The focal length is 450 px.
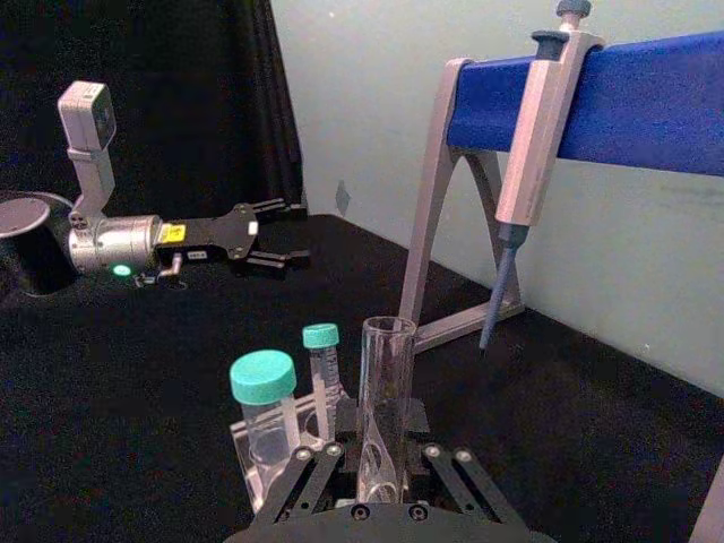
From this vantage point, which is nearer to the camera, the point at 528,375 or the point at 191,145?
the point at 528,375

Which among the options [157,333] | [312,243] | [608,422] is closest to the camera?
[608,422]

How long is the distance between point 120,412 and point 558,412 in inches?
15.37

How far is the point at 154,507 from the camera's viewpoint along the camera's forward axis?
312 millimetres

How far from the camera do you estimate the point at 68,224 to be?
0.42 metres

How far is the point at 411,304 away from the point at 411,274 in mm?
31

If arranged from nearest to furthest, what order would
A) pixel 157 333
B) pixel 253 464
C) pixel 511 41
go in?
1. pixel 253 464
2. pixel 511 41
3. pixel 157 333

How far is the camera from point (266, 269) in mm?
419

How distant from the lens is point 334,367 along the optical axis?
27.5cm

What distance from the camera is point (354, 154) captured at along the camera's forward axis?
814 millimetres

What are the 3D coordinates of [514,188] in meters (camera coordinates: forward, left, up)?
(0.291, -0.101, 0.055)

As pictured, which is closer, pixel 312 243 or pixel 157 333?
pixel 157 333

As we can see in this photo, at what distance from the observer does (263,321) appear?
552 millimetres

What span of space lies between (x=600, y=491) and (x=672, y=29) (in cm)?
33.4

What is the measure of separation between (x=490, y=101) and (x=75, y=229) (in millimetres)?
383

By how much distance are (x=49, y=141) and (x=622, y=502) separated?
98.8cm

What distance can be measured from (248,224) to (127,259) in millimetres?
118

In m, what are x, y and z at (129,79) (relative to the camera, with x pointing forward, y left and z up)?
(0.860, 0.448, 0.375)

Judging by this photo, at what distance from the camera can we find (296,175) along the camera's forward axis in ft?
3.50

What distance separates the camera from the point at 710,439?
0.32 meters

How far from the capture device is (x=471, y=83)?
0.37 metres

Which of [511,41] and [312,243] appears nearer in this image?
[511,41]

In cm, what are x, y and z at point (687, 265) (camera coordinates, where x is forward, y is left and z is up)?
(36.0, -26.8, 0.5)
